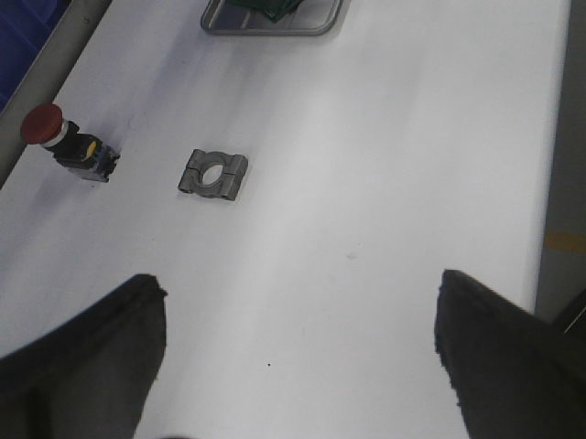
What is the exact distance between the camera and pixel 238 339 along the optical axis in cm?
30.9

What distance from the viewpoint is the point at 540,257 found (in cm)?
27.3

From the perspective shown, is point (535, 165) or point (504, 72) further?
point (504, 72)

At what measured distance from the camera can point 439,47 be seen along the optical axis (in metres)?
0.362

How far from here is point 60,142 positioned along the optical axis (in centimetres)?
37.3

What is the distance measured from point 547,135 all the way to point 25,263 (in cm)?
43.4

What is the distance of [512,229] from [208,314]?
21.3 centimetres

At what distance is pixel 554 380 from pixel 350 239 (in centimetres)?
24.5

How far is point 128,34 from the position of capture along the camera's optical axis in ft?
1.670

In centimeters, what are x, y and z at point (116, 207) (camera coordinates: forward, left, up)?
(40.0, 15.7, -0.7)

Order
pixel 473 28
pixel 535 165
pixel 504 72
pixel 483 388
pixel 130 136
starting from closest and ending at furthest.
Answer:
pixel 483 388, pixel 535 165, pixel 504 72, pixel 473 28, pixel 130 136

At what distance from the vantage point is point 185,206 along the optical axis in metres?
0.376

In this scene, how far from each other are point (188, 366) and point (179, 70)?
0.287 meters

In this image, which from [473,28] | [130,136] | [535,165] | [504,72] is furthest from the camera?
[130,136]

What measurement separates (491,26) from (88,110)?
391 millimetres

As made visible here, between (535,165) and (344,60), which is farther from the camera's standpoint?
(344,60)

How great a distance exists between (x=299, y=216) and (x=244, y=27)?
0.722 feet

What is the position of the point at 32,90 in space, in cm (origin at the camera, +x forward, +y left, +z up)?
(48.5, 28.0, 11.7)

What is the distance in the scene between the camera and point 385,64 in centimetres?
37.3

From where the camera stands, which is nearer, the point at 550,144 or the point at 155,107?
the point at 550,144

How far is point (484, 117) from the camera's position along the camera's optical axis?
32.2cm

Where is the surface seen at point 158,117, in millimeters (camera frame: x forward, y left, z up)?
(434, 130, 79)

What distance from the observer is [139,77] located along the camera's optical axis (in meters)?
0.470
